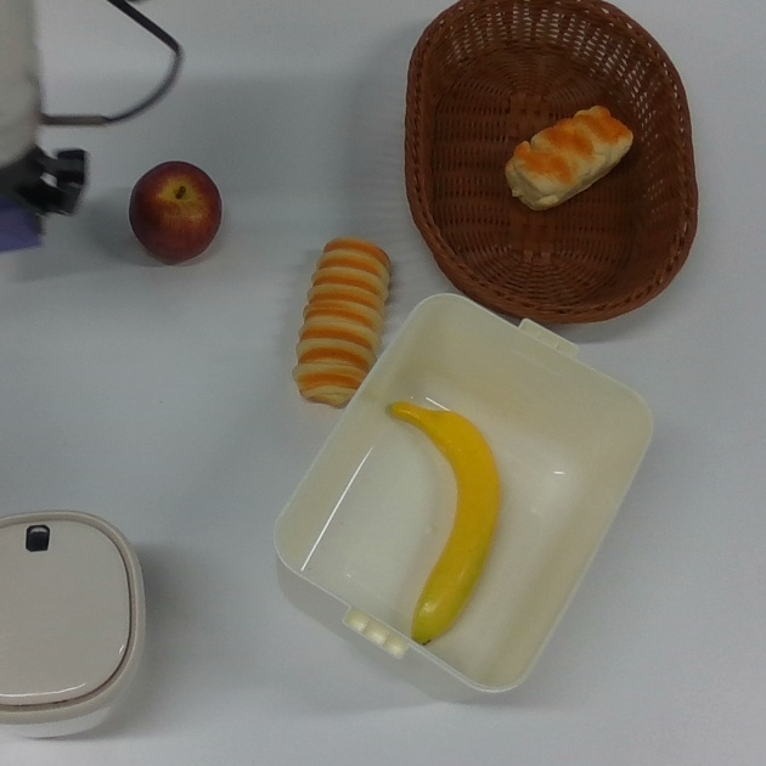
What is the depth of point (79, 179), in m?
0.766
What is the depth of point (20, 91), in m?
0.624
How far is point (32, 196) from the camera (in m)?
0.792
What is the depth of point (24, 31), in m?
0.575
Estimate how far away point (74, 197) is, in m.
0.793
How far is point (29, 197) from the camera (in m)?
0.789
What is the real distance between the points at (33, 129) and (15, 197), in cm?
11.2
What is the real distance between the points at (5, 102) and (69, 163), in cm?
14.9
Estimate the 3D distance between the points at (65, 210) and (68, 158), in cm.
5.2
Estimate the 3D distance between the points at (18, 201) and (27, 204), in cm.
0.8
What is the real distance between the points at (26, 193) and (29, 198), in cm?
0.6
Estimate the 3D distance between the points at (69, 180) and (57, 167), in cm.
1.2
